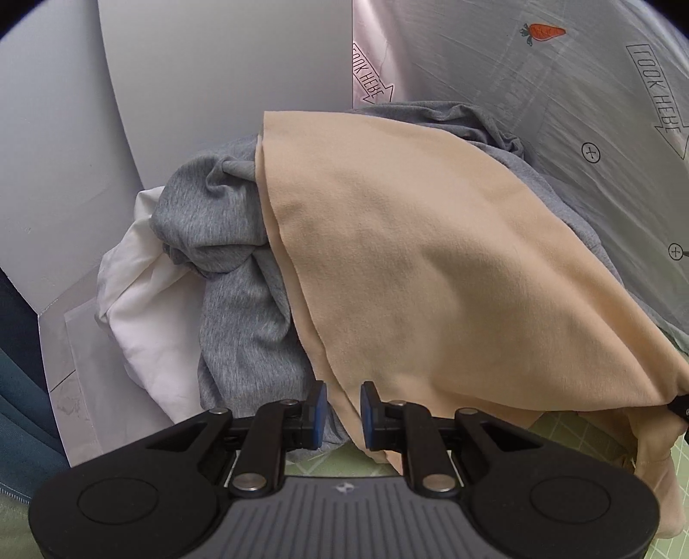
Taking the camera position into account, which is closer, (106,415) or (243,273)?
(243,273)

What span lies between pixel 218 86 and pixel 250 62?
2.20 inches

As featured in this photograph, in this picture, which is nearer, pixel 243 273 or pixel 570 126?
pixel 243 273

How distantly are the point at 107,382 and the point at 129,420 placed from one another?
0.179ft

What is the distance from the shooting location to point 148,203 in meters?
0.239

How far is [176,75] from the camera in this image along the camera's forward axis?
270 mm

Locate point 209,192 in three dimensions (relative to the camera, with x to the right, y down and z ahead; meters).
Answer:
(-0.087, -0.077, 0.189)

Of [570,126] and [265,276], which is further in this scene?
[570,126]

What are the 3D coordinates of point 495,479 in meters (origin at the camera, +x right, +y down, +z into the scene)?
(0.033, 0.036, 0.056)

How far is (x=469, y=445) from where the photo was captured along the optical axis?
76mm

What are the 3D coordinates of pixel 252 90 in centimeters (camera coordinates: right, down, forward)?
(-12.3, -30.3, 35.7)

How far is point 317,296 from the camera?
175 mm

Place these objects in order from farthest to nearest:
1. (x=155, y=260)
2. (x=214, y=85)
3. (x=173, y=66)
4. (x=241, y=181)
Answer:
(x=214, y=85), (x=173, y=66), (x=155, y=260), (x=241, y=181)

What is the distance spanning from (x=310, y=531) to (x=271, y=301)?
0.166 meters

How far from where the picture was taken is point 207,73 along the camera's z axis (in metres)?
0.296

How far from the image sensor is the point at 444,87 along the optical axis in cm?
40.3

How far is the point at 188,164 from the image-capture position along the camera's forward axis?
0.189 metres

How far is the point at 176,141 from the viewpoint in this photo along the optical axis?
1.090 feet

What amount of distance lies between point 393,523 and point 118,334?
25.1cm

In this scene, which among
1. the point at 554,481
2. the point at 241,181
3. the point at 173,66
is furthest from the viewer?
the point at 173,66

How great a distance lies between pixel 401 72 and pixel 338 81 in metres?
0.107

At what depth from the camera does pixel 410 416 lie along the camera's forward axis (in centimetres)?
9.1

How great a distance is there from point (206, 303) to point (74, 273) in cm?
31.3
